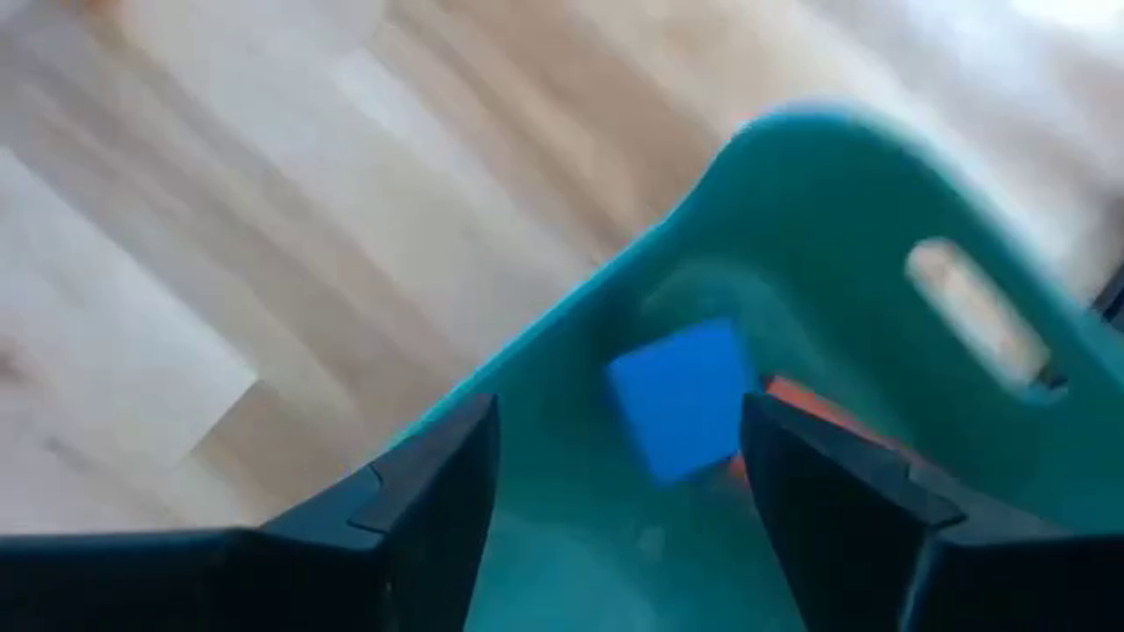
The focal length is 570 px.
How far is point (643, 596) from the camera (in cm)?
18.4
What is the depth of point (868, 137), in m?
0.12
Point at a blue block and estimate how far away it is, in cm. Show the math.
Location: (685, 378)
Edge pixels: (630, 426), (754, 373)
Size in the image = sqrt((754 - 630)^2 + (426 - 373)^2) = 135 px
Actual size: about 3.4 cm
Depth = focal length * actual size / size in the image = 570 * 3.4 / 135 = 14.4 cm
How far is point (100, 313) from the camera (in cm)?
18.4
